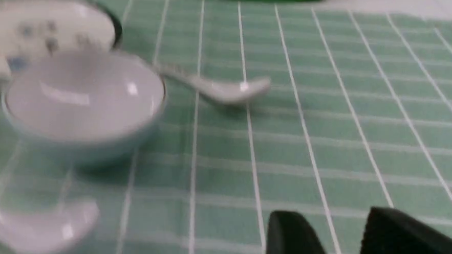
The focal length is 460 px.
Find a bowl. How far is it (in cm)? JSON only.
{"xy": [84, 100], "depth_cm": 42.3}
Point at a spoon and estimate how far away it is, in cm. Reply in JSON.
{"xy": [40, 235], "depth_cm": 30.1}
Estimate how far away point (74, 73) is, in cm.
42.1
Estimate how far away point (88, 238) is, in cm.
30.8
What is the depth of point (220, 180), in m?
0.362
